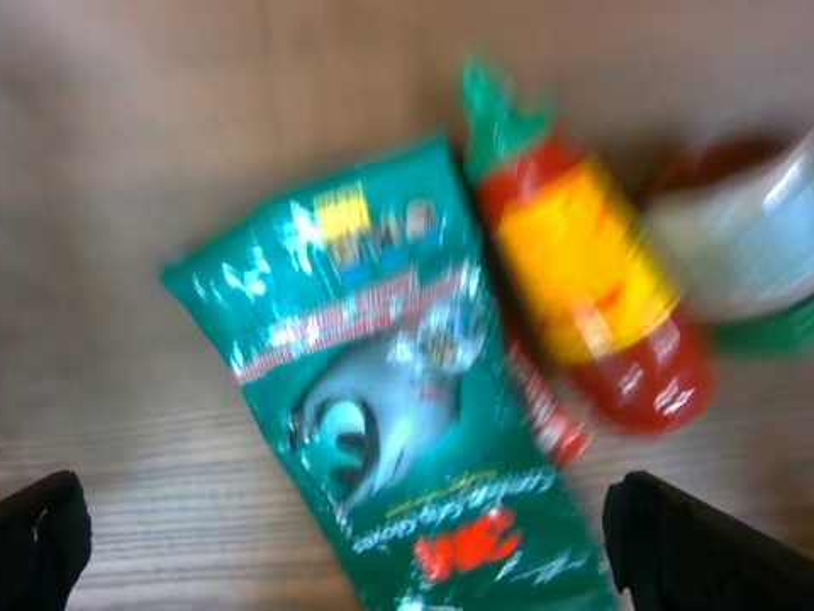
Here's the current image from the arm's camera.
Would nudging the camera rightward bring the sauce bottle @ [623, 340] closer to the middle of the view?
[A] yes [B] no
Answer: [A]
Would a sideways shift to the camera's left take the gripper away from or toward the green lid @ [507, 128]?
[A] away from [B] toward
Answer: [A]
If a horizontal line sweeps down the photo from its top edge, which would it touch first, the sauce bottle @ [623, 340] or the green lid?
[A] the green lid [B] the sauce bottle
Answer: [A]
